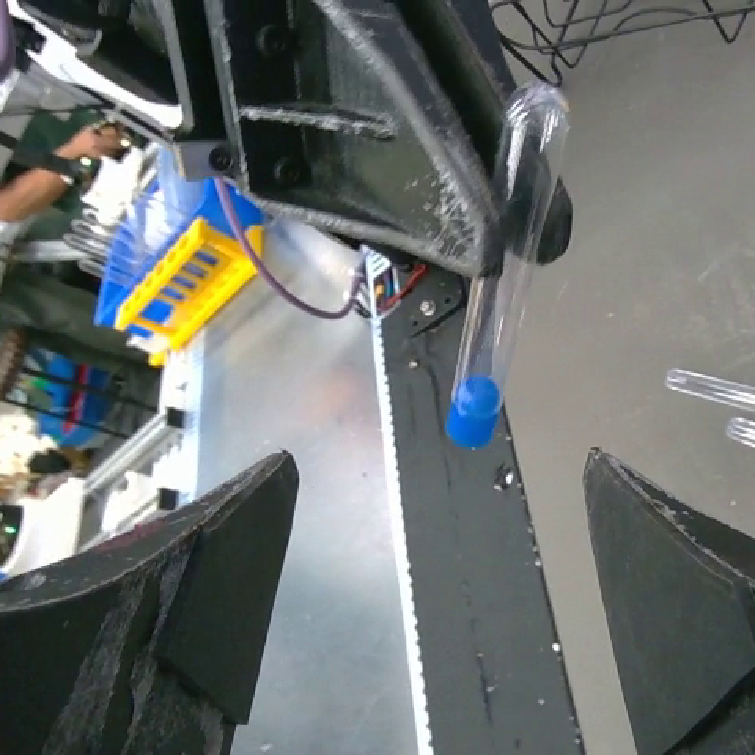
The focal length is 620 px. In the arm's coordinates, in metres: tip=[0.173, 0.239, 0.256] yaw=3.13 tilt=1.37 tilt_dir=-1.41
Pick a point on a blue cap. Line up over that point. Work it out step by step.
Blue cap: pixel (475, 408)
Going straight down, the gripper lands at: (749, 574)
Gap right in the image: about 0.010 m (measured in the arm's xy plane; from this camera angle, the point appears left of the landing spot)
Gap up in the image: about 0.013 m
Image right, in the arm's axes = (cos(yaw), sin(yaw)) = (cos(3.13), sin(3.13)) = (-1.000, 0.012)
Image up, in the arm's axes = (-sin(yaw), cos(yaw)) = (-0.012, -1.000)
Move = gap right * image right + gap up * image up = 0.010 * (-1.000, 0.012) + 0.013 * (-0.012, -1.000) = (-0.010, -0.013) m
New position = tip + move = (0.173, 0.239) + (-0.010, -0.013) = (0.163, 0.226) m
Length of the move = sqrt((-0.010)^2 + (-0.013)^2) = 0.016 m
Already lined up (within 0.02 m)? 0.016 < 0.02, so yes
